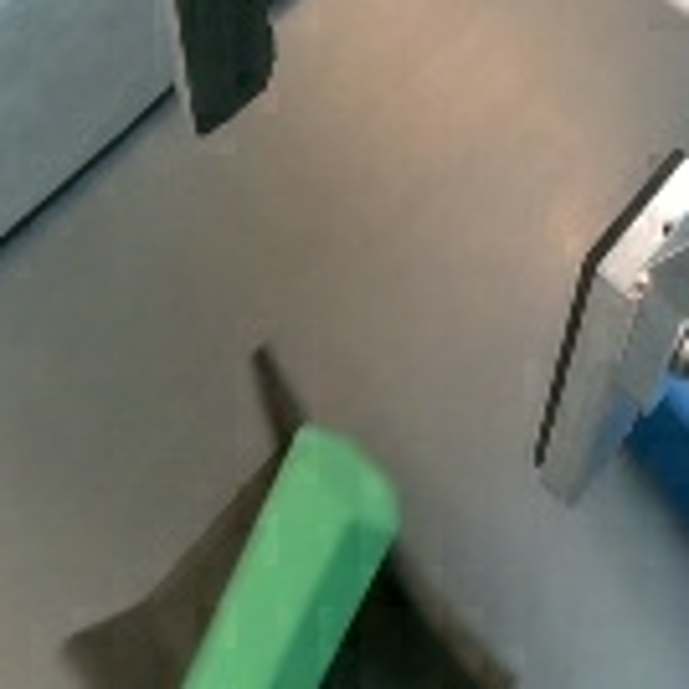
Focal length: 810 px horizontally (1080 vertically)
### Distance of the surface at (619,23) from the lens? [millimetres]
That's 416mm.

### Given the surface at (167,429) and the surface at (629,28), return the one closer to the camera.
The surface at (167,429) is closer to the camera.

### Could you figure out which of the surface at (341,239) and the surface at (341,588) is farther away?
The surface at (341,239), it's more distant.

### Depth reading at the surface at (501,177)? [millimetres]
Around 388mm.

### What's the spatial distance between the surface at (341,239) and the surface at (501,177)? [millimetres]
About 80mm, straight-line.

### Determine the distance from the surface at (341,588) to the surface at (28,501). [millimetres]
It's about 165mm.

